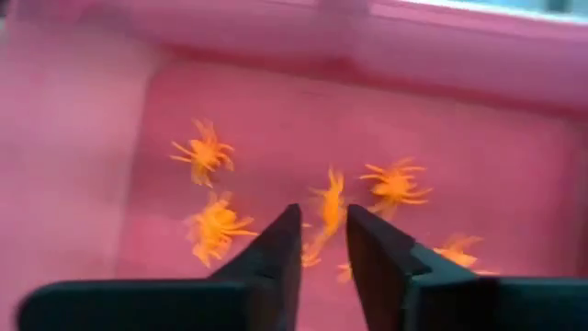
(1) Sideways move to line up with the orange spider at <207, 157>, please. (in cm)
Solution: Left by 6.0 cm
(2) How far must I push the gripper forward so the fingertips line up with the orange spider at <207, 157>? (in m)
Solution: 0.054 m
